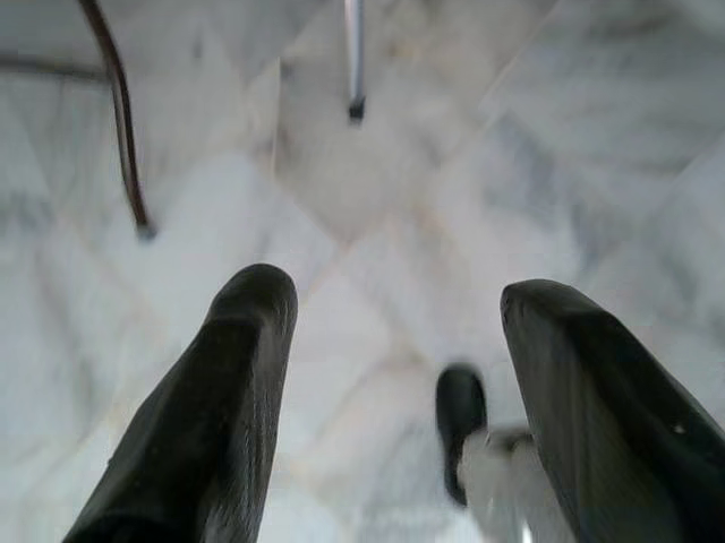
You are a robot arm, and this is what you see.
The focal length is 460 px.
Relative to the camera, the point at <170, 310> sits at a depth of 71.3 cm.
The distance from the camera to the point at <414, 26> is 75.4 cm.
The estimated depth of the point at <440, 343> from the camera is 66.9 cm.
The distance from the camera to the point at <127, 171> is 66.9 cm.
